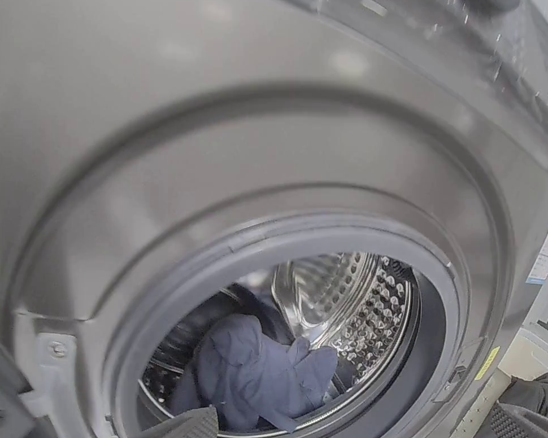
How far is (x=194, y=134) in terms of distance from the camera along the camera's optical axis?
0.138m

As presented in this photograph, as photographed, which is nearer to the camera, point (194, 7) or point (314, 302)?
point (194, 7)

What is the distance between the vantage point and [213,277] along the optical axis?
154mm

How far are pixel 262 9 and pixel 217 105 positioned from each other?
4.6cm

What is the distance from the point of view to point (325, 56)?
13.0 centimetres

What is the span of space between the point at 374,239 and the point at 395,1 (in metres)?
0.134

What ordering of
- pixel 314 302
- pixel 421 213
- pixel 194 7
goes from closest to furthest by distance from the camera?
1. pixel 194 7
2. pixel 421 213
3. pixel 314 302

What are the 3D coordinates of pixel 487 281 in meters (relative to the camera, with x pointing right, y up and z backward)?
(0.205, -0.057, -0.230)

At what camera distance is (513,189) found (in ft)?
0.630

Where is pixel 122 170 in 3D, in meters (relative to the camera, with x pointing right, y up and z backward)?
(-0.070, 0.023, -0.134)

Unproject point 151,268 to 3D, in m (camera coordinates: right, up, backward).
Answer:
(-0.064, -0.024, -0.150)

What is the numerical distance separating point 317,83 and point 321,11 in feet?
0.112

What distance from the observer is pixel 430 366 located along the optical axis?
10.20 inches

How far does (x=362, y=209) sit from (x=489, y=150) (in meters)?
0.107

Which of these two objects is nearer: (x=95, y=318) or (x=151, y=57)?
(x=151, y=57)

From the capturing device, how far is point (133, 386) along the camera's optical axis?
6.33 inches

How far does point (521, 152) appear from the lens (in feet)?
0.592

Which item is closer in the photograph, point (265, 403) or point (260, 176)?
point (260, 176)

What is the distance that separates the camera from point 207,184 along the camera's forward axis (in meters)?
0.148

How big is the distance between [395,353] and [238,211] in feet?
0.959

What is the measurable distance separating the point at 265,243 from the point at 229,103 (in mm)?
71

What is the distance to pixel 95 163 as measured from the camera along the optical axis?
0.127 meters

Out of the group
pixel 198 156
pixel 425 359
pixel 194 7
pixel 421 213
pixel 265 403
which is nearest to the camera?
pixel 194 7
